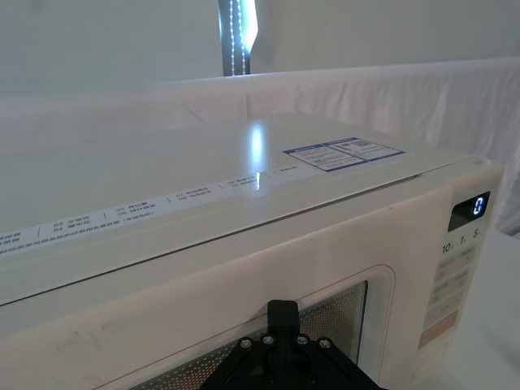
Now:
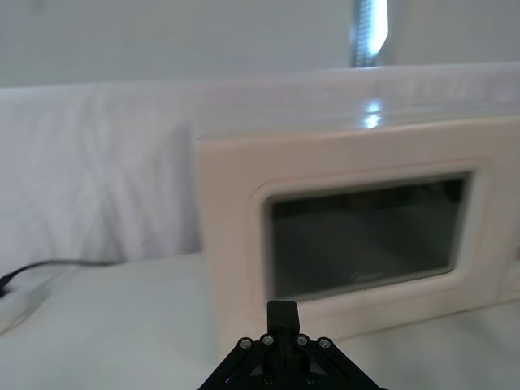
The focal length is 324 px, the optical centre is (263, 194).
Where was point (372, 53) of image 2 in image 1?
[246, 51]
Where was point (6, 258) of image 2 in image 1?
out of view
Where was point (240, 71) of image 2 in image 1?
[73, 77]
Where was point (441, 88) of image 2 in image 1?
[324, 98]
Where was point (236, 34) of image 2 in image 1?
[57, 24]
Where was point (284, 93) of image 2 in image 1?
[120, 119]
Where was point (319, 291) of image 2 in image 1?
out of view
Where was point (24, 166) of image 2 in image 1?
out of view
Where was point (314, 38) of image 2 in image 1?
[173, 32]
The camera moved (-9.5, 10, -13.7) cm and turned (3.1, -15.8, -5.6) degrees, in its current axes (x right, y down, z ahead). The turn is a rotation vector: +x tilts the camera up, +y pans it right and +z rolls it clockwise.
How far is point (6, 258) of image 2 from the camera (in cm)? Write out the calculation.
Same point in image 1: out of view, so can't triangulate
Depth by eye ≈ 59.4 cm
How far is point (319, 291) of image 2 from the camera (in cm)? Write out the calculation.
Same point in image 1: out of view, so can't triangulate
Depth by eye ≈ 34.4 cm
